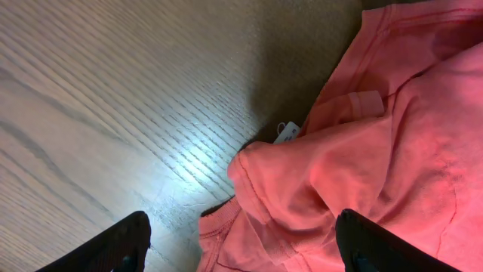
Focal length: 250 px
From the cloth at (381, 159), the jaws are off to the left as seen in the photo.
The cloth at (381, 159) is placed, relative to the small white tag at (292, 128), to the right in this shot.
